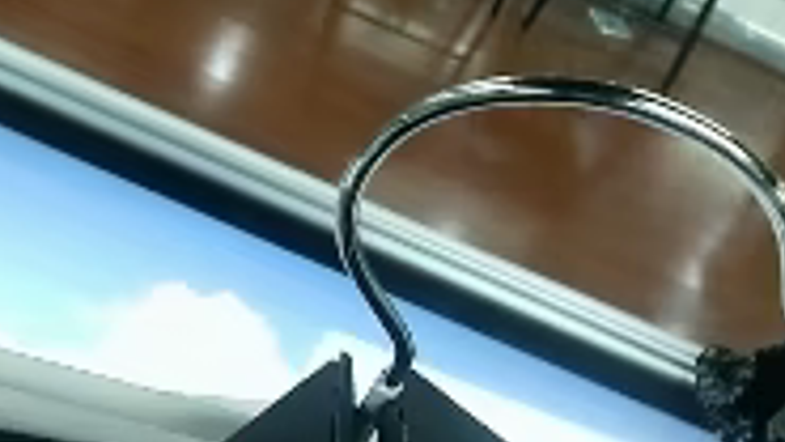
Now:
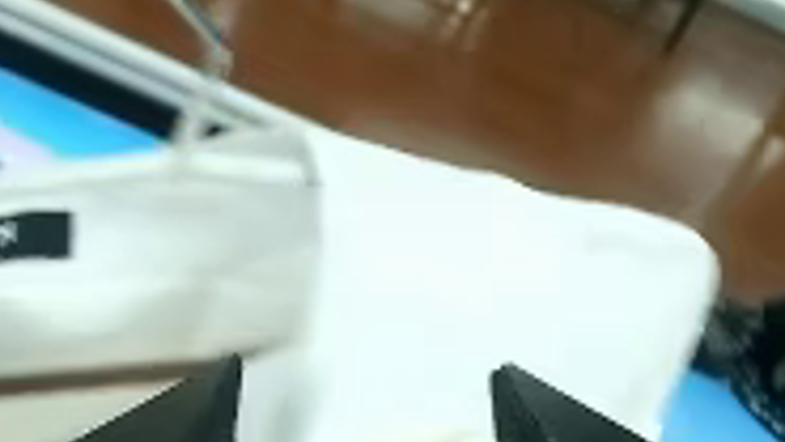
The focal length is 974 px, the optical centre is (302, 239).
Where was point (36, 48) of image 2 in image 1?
[22, 106]
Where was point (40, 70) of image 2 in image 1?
[26, 127]
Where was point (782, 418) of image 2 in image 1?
out of view
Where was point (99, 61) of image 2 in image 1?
[85, 118]
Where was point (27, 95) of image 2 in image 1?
[12, 153]
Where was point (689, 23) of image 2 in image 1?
[685, 61]
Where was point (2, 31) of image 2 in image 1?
out of view
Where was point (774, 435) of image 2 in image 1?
out of view
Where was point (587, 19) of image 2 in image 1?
[583, 58]
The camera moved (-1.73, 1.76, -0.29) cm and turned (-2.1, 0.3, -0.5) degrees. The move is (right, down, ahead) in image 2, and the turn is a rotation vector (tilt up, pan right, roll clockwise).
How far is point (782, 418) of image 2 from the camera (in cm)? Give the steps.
In image 1: out of view, so can't triangulate
Depth ~ 90.2 cm
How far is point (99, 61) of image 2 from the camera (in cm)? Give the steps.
In image 1: (85, 118)
Lens distortion: small
With the camera's turn undone = (85, 118) rotated by (2.1, -0.3, 0.5) degrees = (80, 79)
Disparity in x = 80 - 99 = -19 px
Pixels from centre = 80 - 302 = -222 px
Depth = (focal length * move right - pixels from centre * move ahead) / disparity = (974 * (-1.73) - (-222) * (-0.29)) / (-19) = (-1685.02 - 64.38) / (-19) = -1749.4 / (-19) = 92.1 cm
